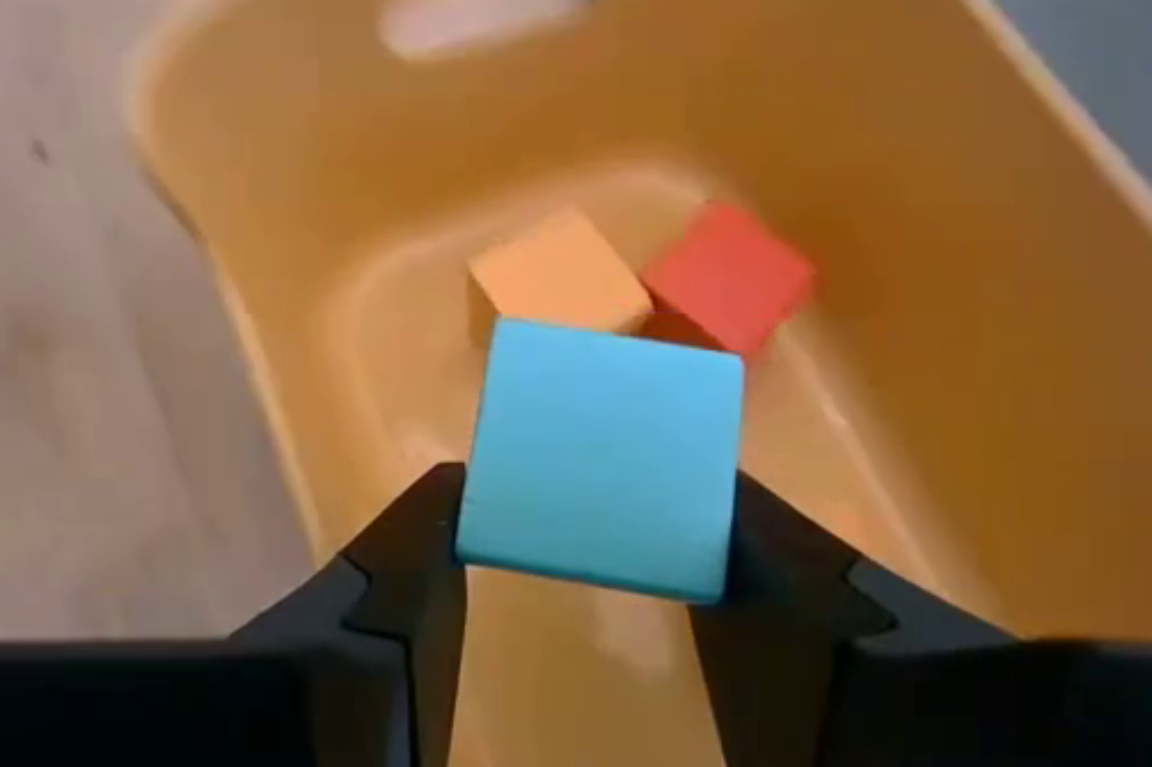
Report the depth value at the light blue cube.
Options: 30.4 cm | 8.3 cm | 15.9 cm | 58.2 cm
8.3 cm
Looking at the light blue cube, how wide is it?
Options: 3.0 cm | 5.5 cm
3.0 cm
Let me know the depth of the yellow tray.
Options: 15.2 cm | 10.2 cm | 22.4 cm | 6.9 cm
15.2 cm
